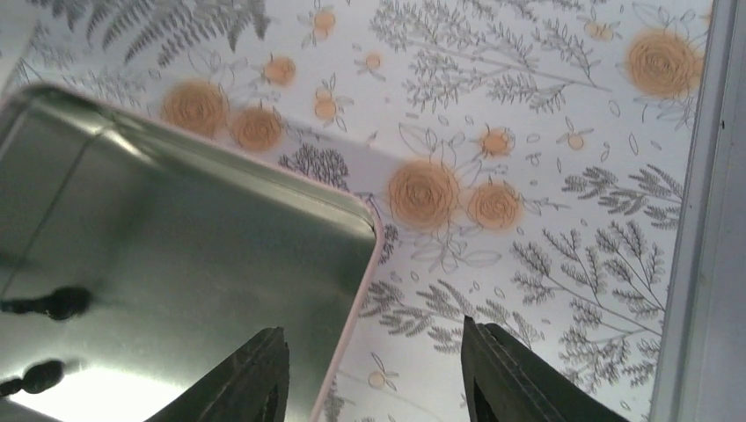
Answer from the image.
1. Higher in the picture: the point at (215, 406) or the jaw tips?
the jaw tips
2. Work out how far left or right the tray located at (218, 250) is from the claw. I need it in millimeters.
left by 92 mm
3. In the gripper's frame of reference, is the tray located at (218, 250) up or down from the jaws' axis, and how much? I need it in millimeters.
down by 36 mm
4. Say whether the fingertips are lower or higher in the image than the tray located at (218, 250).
lower
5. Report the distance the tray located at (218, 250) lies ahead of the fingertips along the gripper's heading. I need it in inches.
4.2 in
